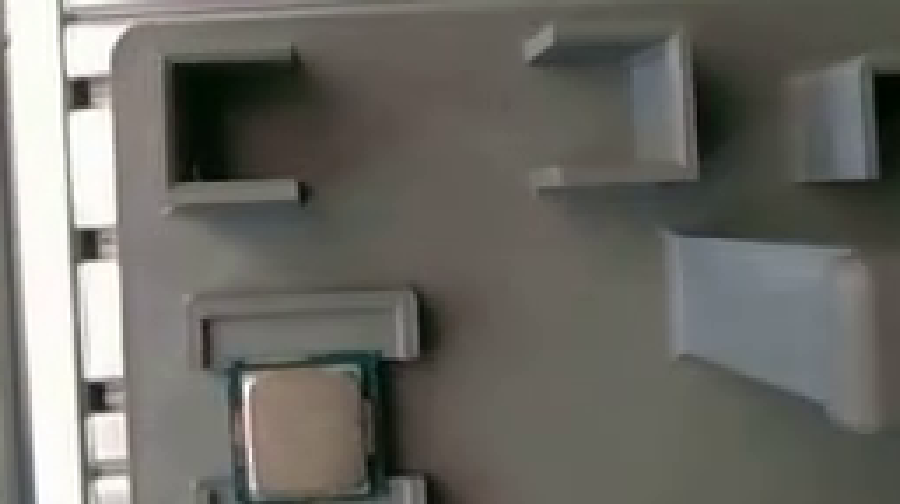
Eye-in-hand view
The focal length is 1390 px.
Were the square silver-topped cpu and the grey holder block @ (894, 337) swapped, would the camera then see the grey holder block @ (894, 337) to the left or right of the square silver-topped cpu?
left
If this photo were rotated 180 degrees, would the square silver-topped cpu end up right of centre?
yes
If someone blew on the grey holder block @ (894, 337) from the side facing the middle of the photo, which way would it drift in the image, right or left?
right
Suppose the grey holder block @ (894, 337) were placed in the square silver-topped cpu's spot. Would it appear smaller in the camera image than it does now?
yes
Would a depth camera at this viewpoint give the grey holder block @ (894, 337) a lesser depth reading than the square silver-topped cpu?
yes
